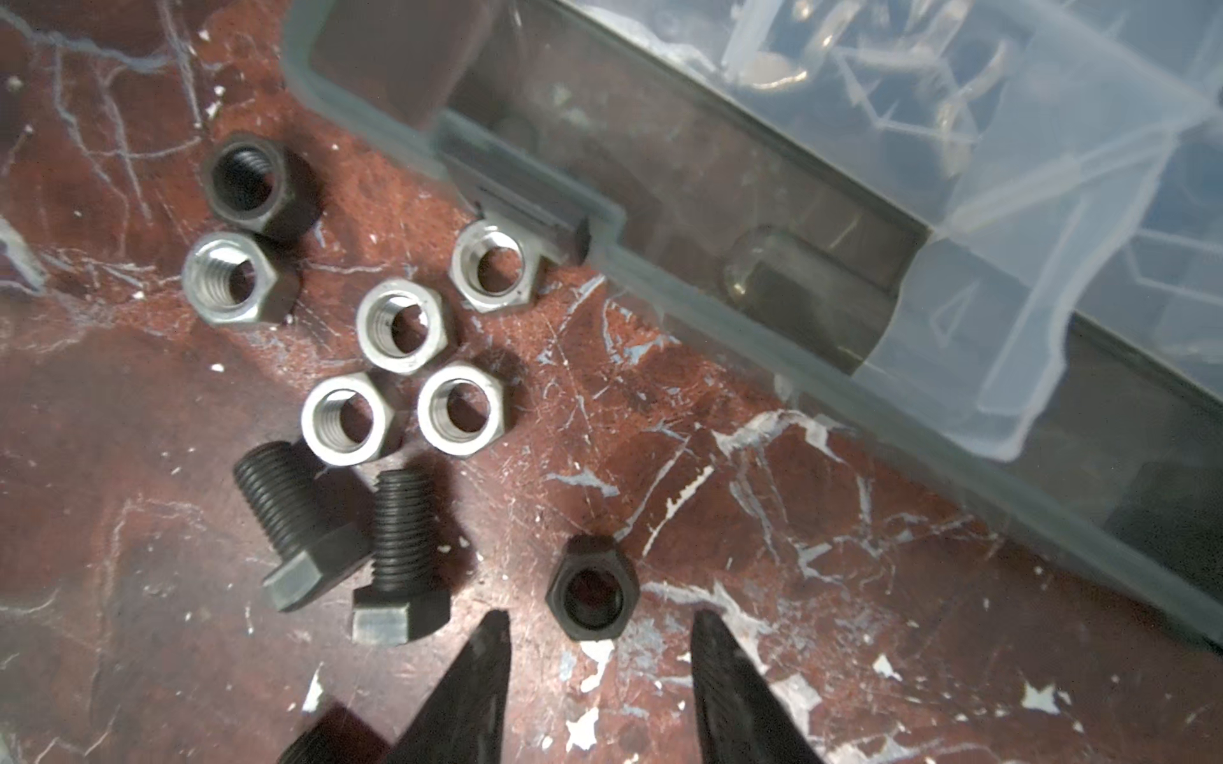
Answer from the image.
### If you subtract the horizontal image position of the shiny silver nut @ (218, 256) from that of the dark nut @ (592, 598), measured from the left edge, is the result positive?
Yes

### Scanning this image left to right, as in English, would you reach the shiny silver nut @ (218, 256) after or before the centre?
Before

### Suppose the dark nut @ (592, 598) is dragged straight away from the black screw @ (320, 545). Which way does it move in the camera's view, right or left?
Right

